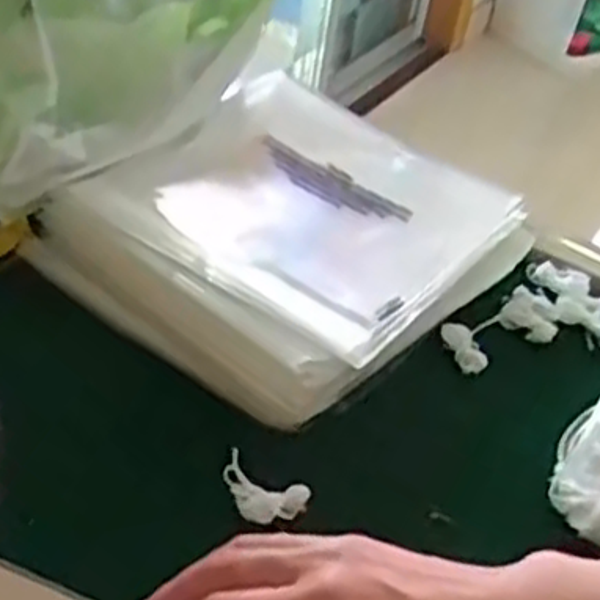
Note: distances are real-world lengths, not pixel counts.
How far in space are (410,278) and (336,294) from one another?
0.047 m

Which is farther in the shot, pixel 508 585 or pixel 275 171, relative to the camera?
pixel 275 171

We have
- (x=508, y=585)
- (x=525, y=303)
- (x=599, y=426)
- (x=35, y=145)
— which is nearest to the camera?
(x=508, y=585)

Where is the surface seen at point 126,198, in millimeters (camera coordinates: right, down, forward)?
(-105, -61, 581)

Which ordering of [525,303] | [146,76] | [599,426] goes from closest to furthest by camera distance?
[599,426] < [525,303] < [146,76]

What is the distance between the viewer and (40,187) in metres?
0.566

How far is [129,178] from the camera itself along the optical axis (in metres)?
0.598

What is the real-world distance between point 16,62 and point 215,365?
0.228 metres

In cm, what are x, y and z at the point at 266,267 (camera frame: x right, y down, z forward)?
(-1.9, -1.8, 54.8)

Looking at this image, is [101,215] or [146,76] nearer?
[101,215]

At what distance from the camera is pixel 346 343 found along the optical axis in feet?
1.684

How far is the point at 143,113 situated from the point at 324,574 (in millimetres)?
422

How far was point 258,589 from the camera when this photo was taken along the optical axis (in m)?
0.357

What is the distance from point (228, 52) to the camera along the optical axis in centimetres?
63.6

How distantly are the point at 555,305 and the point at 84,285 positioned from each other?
0.290 m

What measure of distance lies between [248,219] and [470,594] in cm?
28.4

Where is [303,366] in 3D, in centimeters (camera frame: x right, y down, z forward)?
(0.2, 3.4, 49.5)

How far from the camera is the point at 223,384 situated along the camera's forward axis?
20.41 inches

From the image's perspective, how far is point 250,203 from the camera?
0.597 metres

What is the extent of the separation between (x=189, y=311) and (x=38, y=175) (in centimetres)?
12.7

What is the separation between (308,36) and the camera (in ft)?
7.964

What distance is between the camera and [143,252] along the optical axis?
0.544 metres

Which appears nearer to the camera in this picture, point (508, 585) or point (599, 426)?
point (508, 585)
